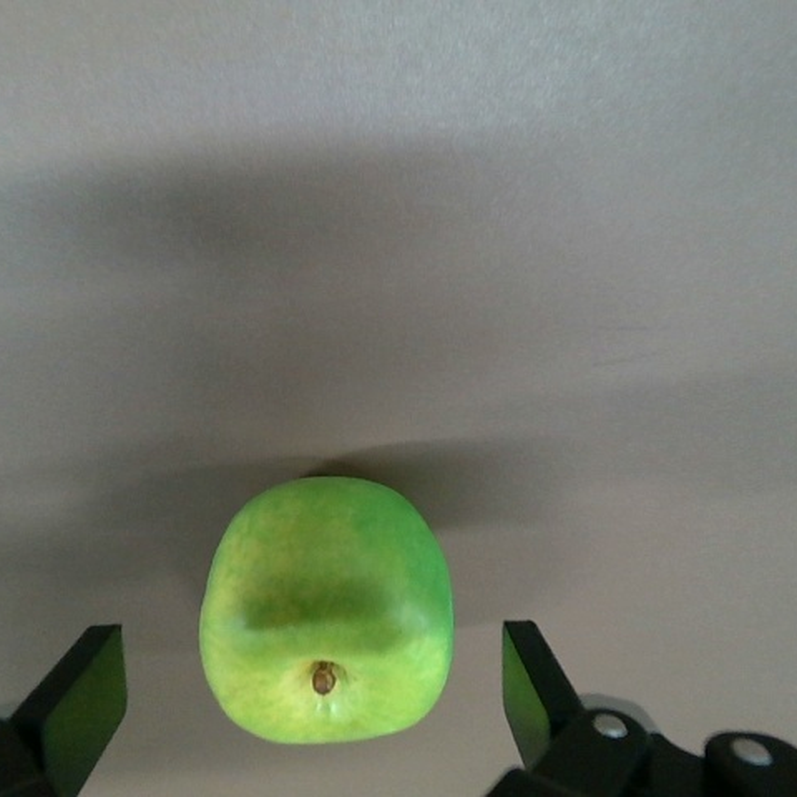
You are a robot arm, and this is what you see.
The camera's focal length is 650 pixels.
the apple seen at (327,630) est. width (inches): 2.9
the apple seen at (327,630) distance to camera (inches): 6.9
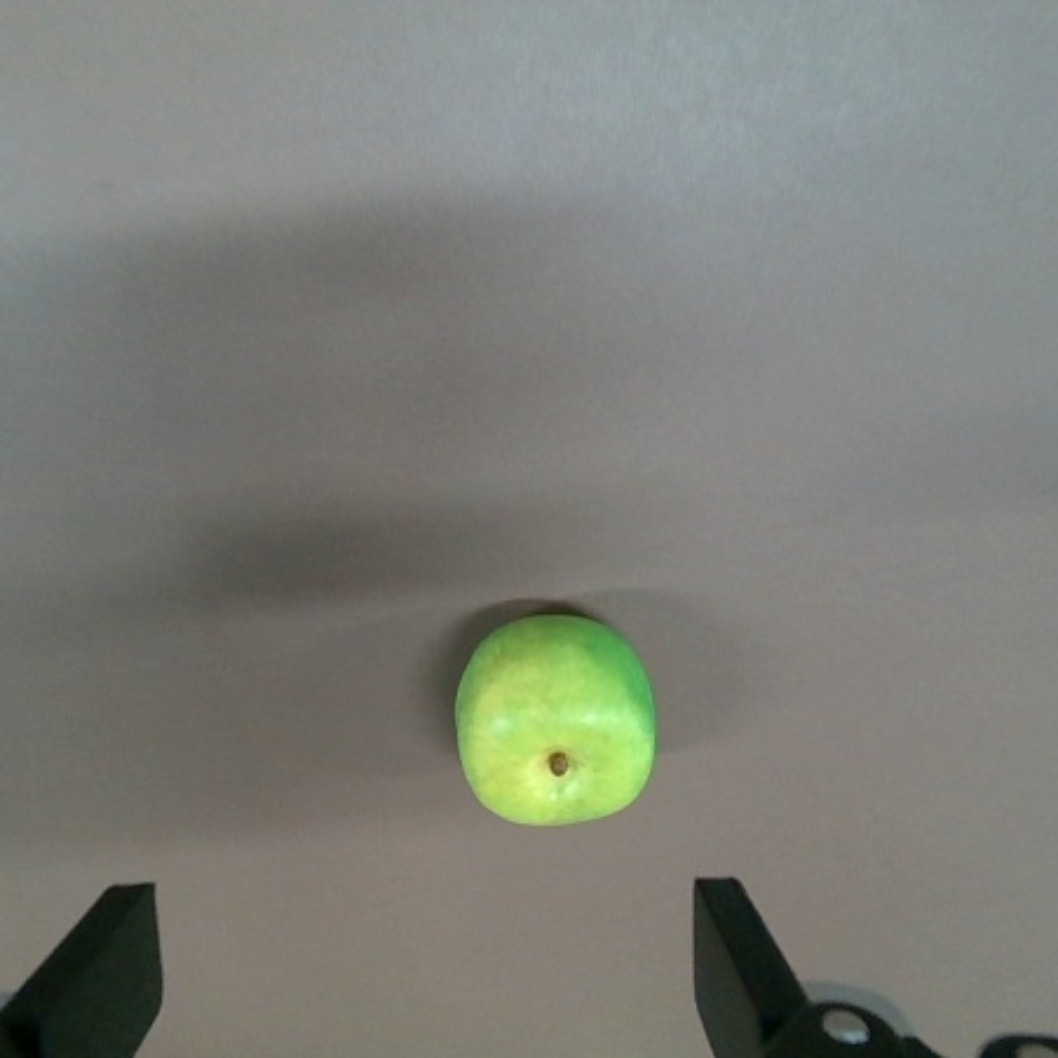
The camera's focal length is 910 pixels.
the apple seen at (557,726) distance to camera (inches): 13.0
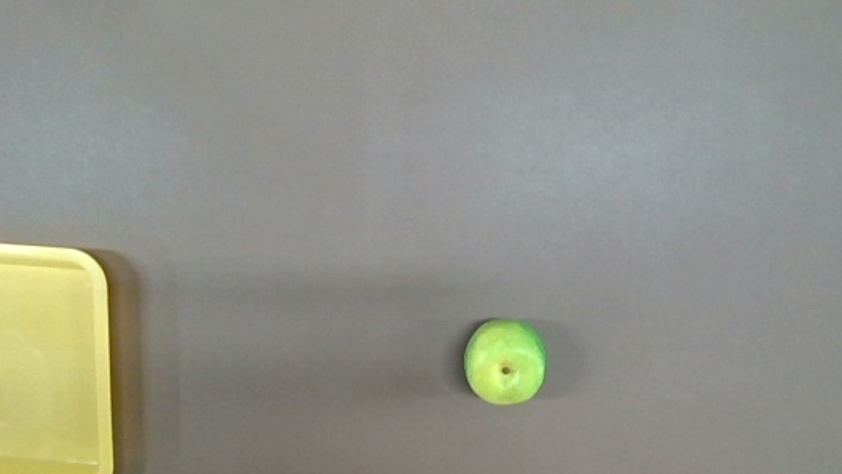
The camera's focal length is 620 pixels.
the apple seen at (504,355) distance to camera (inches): 22.5
